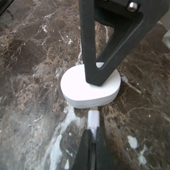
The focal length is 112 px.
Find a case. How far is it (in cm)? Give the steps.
Pixel: (77, 89)
Opposite edges: (60, 83), (118, 92)
Size in the image = sqrt((118 - 60)**2 + (92 - 83)**2) = 59 px
Physical size ~ 5.6 cm
Distance = focal length * physical size / size in the image = 112 * 5.6 / 59 = 10.6 cm
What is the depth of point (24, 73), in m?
0.150
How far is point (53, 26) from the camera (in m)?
0.221
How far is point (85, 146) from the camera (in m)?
0.072
